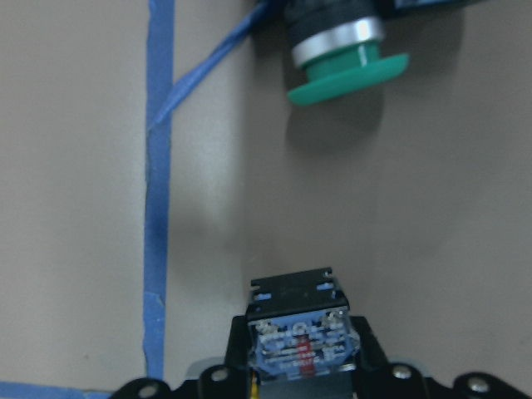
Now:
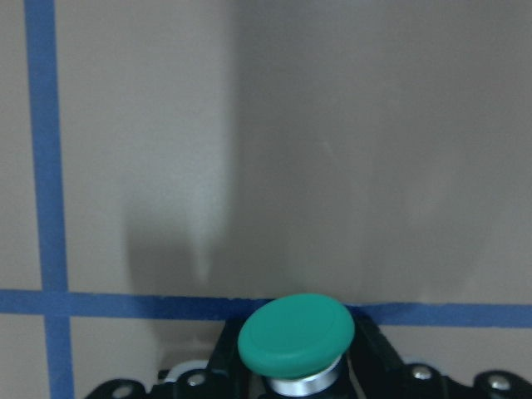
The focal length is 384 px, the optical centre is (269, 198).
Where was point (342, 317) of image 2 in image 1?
moved
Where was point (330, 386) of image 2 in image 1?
moved
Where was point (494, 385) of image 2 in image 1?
on the gripper
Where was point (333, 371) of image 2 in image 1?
moved
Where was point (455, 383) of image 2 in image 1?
on the gripper
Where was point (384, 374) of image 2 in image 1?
on the gripper
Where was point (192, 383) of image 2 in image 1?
on the gripper
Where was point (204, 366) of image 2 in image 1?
on the gripper
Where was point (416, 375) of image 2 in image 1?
on the gripper
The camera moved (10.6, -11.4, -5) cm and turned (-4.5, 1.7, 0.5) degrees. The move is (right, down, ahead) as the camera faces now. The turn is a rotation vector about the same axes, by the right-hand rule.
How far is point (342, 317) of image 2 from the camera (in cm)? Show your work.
Match in image 1: it moved, so can't triangulate
Estimated depth ≈ 13.3 cm
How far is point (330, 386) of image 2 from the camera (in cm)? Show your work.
Match in image 1: it moved, so can't triangulate
Estimated depth ≈ 12.3 cm
